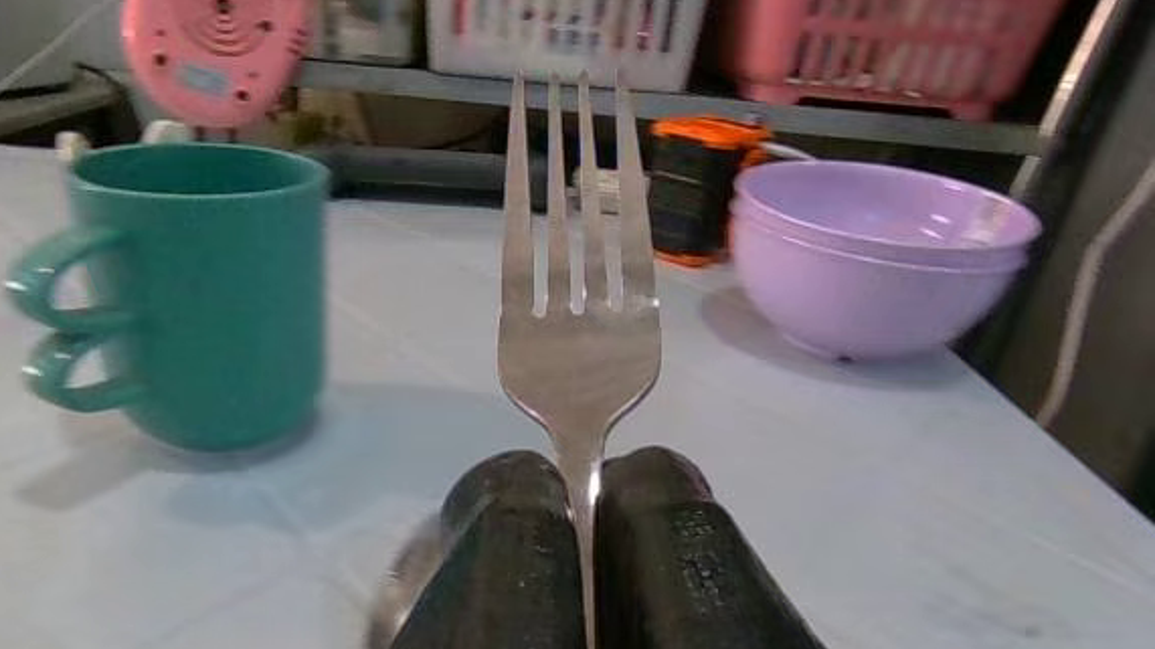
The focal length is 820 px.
Let's figure out how wide the mug near column 195, row 235 is. Report lengths in centimeters.
Answer:
8.9 centimetres
Okay, the silver fork near column 577, row 366 versus the mug near column 195, row 235: which one's closer to the camera?
Answer:
the silver fork
